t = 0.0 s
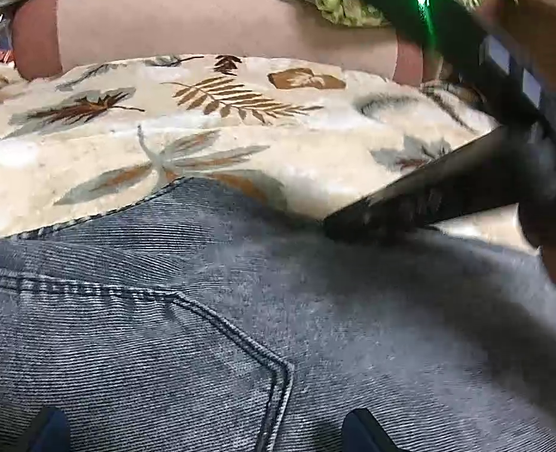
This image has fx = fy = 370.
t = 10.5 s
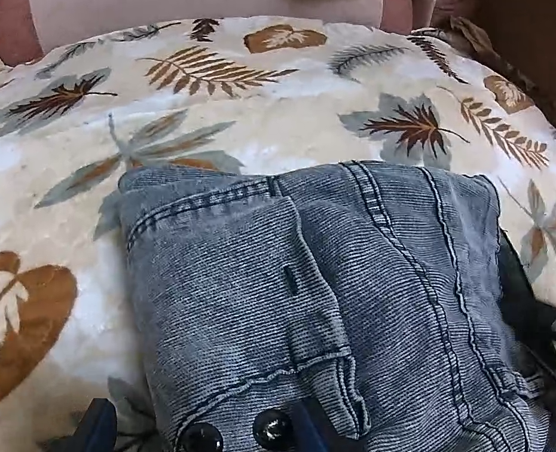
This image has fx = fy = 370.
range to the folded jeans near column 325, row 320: 0.136 meters
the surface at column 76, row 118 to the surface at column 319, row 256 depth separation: 0.170 meters
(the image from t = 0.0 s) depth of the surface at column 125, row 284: 0.140 meters
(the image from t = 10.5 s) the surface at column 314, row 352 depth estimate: 0.130 meters
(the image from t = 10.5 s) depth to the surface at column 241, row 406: 0.117 meters
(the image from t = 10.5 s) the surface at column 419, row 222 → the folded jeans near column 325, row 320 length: 0.074 meters
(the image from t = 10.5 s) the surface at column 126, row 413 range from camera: 0.142 meters
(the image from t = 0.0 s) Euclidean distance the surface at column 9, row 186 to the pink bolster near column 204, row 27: 0.474 meters
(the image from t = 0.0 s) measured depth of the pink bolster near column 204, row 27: 0.567 meters
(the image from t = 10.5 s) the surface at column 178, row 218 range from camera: 0.167 meters
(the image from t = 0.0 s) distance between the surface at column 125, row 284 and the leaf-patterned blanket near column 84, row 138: 0.211 meters
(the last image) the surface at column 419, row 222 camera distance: 0.171 meters
